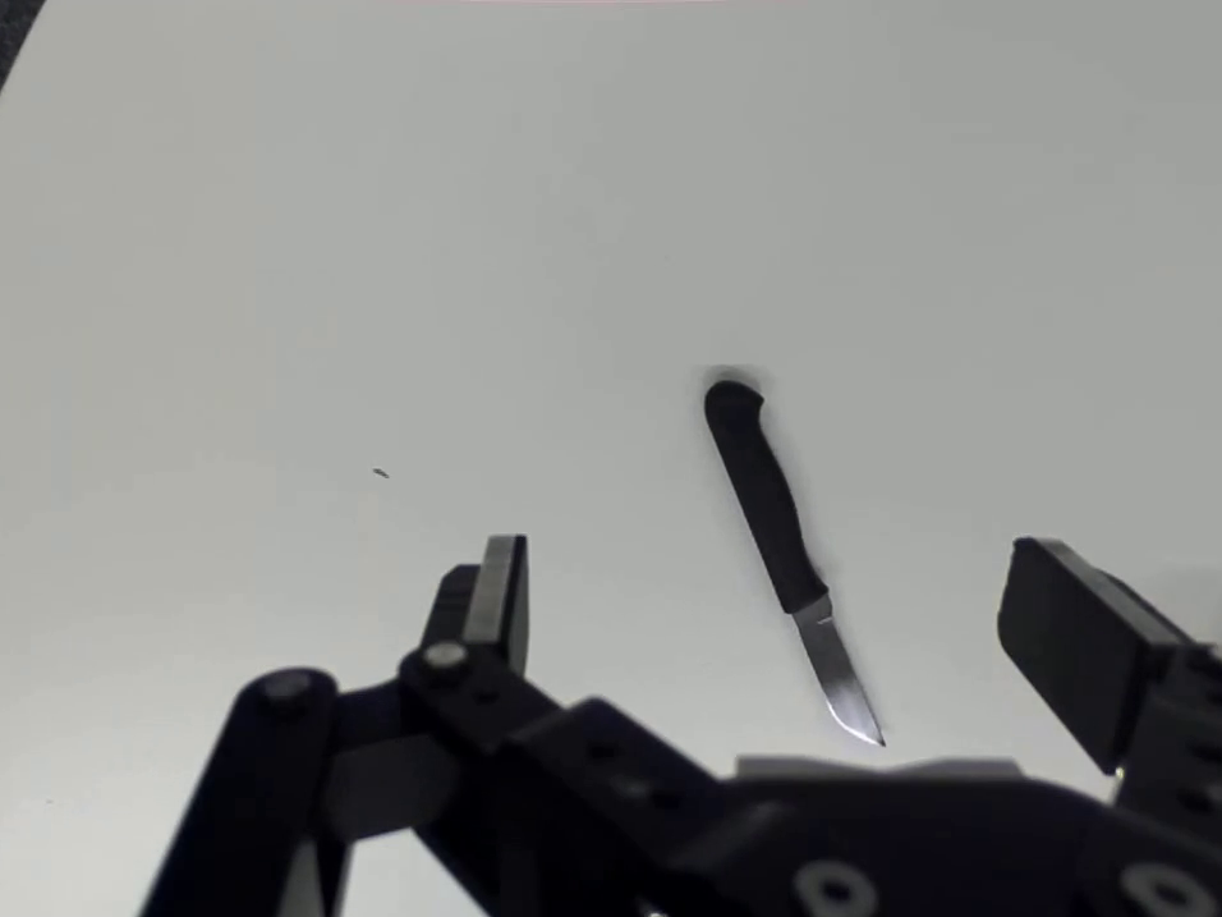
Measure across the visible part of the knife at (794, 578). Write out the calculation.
Physical size ~ 16.6 cm
Edges: (723, 378), (849, 732)
Size in the image = sqrt((849 - 723)**2 + (732 - 378)**2) = 376 px
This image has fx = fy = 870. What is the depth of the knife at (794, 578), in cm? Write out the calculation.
Depth = focal length * physical size / size in the image = 870 * 16.6 / 376 = 38.4 cm
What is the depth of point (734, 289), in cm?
35.7
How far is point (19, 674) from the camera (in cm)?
42.4
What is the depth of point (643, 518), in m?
0.38
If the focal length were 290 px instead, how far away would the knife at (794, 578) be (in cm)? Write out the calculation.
Depth = focal length * physical size / size in the image = 290 * 16.6 / 376 = 12.8 cm
